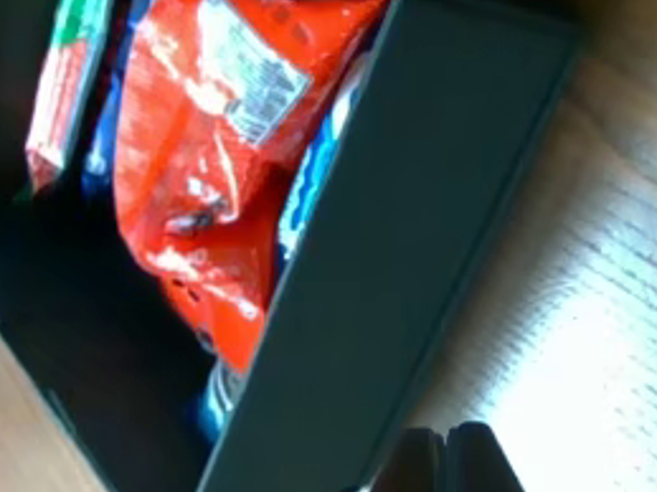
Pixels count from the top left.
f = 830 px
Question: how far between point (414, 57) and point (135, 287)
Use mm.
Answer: Roughly 202 mm in a straight line.

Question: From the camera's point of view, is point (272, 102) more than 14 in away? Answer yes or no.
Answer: No.

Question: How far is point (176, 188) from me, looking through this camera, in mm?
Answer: Point (176, 188) sits about 260 mm away.

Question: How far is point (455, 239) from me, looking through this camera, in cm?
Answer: Roughly 24.4 cm from the viewpoint.

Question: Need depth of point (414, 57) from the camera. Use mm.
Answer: It's about 183 mm away.

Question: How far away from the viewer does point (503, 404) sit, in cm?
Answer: Close to 25.6 cm.

